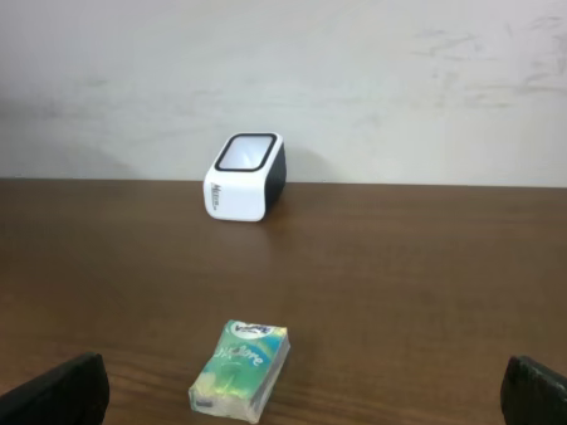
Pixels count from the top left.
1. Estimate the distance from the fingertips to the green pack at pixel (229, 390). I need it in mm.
203 mm from the fingertips.
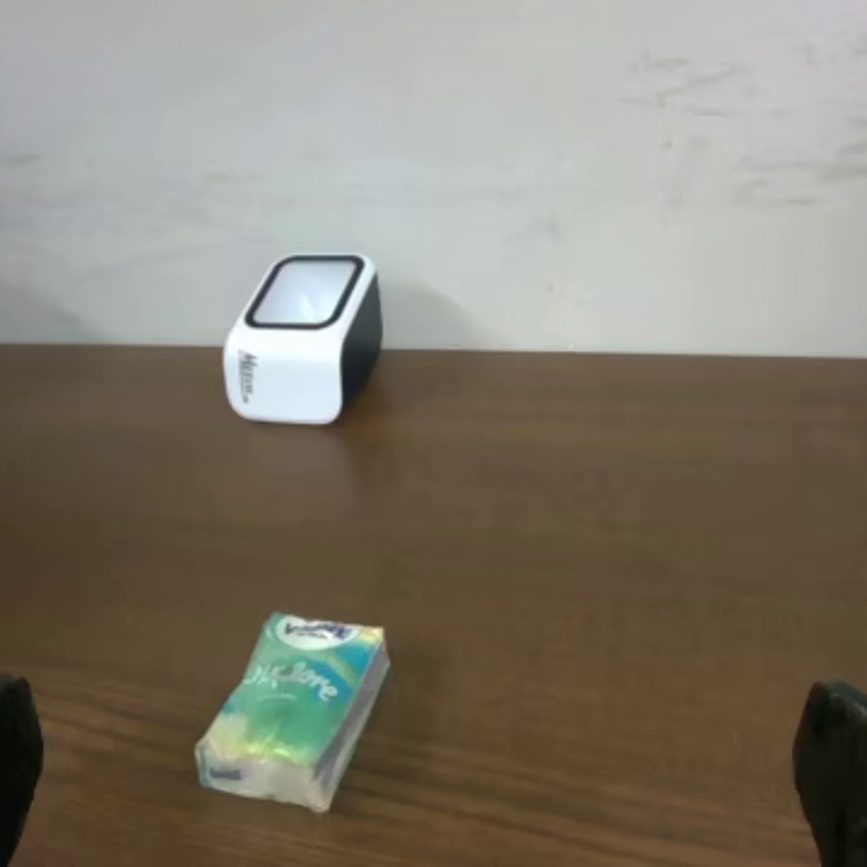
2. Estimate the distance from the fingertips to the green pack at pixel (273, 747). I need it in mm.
203 mm from the fingertips.
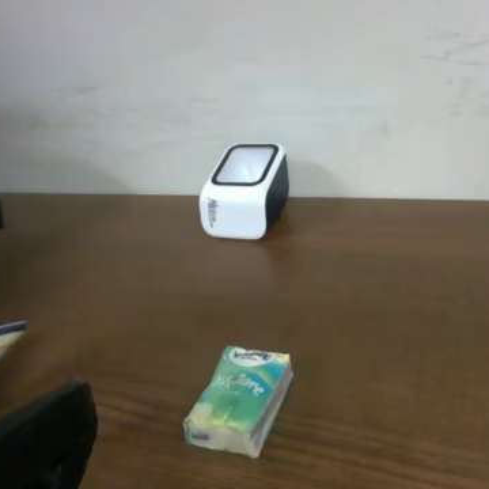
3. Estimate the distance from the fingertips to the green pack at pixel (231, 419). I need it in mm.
203 mm from the fingertips.
